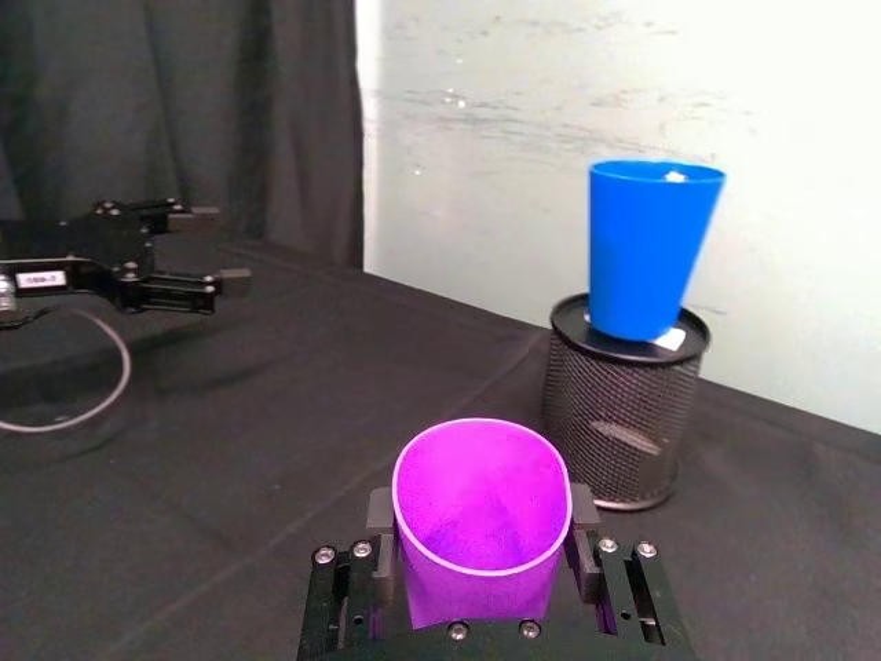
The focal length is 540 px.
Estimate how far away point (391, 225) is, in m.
1.015
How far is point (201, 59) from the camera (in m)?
0.760
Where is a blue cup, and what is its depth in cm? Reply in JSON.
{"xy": [653, 207], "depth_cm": 23.7}
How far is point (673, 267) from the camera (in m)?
0.253
